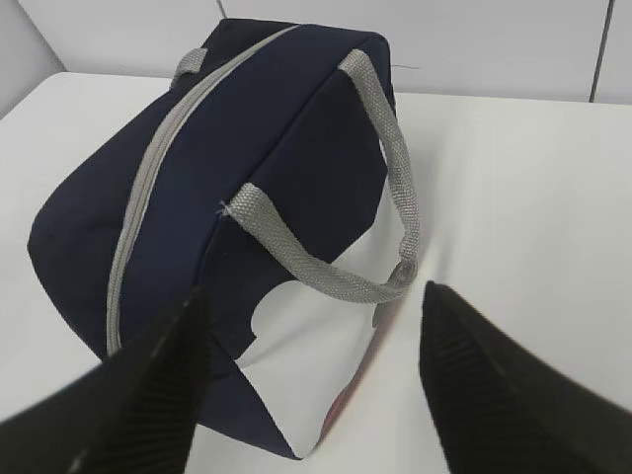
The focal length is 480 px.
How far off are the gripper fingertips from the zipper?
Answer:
0.164 m
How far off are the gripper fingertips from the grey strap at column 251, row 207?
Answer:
0.100 m
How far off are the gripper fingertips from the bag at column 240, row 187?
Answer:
0.108 m
